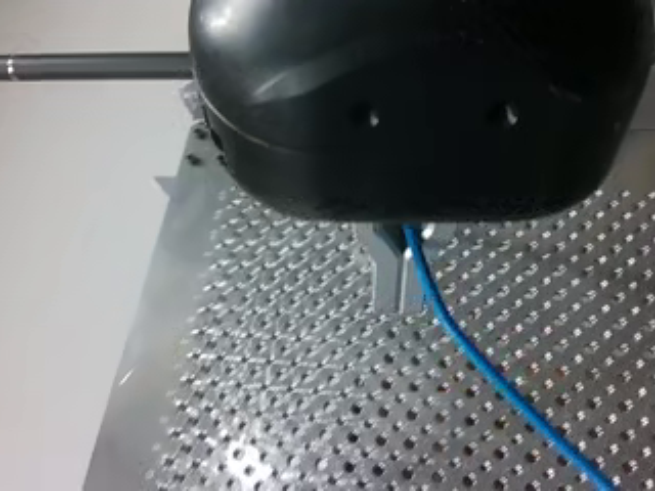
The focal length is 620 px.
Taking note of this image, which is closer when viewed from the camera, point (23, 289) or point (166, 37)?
point (23, 289)

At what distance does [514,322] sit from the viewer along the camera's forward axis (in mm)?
449

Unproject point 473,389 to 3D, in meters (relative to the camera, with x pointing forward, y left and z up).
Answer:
(0.434, -0.103, -0.102)

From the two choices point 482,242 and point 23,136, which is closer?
point 482,242

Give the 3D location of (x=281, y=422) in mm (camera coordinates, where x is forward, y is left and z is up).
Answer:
(447, 33, -128)

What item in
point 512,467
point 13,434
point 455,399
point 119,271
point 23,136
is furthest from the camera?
point 23,136

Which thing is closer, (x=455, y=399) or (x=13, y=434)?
(x=455, y=399)

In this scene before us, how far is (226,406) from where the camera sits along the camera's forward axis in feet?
1.513

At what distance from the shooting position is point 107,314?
4.549ft

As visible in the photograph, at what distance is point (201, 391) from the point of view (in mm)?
471

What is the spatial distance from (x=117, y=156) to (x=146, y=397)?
122.3 centimetres

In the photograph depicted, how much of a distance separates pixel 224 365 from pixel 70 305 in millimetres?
1059

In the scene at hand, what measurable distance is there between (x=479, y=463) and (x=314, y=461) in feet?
0.369

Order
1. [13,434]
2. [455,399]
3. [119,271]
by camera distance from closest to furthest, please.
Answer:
1. [455,399]
2. [13,434]
3. [119,271]

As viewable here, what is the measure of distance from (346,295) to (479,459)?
6.09 inches

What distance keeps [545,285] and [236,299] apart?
24.0 cm

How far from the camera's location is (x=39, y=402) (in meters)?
1.310

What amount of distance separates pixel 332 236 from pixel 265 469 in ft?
0.621

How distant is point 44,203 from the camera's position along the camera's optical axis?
1563 mm

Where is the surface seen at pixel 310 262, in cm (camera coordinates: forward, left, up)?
(50.6, 1.4, -1.4)

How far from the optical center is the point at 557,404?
0.417 m

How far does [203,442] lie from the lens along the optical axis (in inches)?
17.77

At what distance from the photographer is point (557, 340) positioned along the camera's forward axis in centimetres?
43.7
